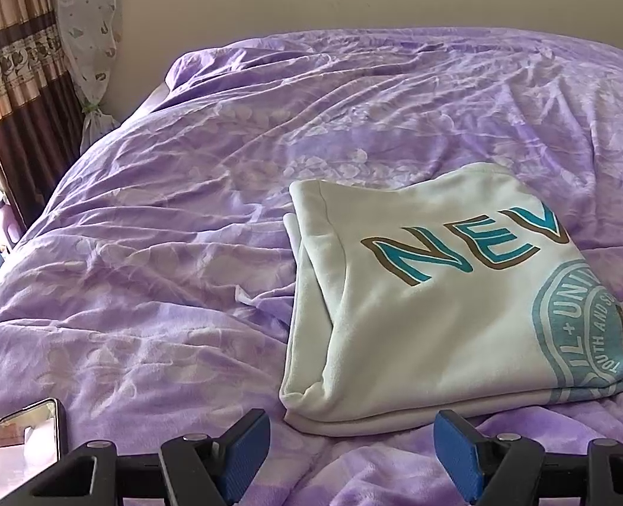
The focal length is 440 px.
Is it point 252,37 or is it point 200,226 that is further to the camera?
point 252,37

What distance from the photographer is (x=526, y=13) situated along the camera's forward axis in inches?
68.53

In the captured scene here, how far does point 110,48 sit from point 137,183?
1.695 metres

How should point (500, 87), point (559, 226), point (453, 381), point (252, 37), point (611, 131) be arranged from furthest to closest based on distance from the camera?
point (252, 37) → point (500, 87) → point (611, 131) → point (559, 226) → point (453, 381)

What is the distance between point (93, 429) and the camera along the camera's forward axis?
0.201 m

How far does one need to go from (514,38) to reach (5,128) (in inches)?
67.87

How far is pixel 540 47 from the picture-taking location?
1.054m

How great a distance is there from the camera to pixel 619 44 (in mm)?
1724

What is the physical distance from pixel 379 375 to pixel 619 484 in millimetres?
182

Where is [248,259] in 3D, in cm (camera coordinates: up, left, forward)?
(-0.5, 5.4, 38.0)

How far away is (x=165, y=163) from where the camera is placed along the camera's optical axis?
1.876 feet

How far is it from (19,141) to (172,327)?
1.538 m

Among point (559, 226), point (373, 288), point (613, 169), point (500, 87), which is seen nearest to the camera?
point (373, 288)

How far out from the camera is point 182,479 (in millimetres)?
76

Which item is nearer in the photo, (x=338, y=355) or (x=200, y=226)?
(x=338, y=355)

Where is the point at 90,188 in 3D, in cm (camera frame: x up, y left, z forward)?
(9.1, 29.0, 52.6)

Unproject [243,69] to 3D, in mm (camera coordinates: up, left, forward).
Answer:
(402, 152, 895)

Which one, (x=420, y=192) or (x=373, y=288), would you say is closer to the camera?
(x=373, y=288)

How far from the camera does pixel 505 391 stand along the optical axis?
0.740 feet

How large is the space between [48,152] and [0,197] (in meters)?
0.287

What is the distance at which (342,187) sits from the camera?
422 millimetres

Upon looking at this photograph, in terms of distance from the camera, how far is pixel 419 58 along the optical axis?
3.244ft

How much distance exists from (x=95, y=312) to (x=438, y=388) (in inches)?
10.44
